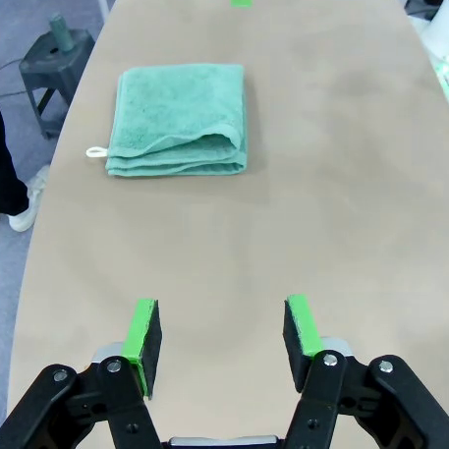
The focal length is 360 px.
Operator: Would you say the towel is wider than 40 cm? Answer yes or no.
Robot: no
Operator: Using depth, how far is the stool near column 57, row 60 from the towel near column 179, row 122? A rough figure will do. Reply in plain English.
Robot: About 104 cm.
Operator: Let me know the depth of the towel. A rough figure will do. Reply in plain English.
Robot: Close to 44 cm.
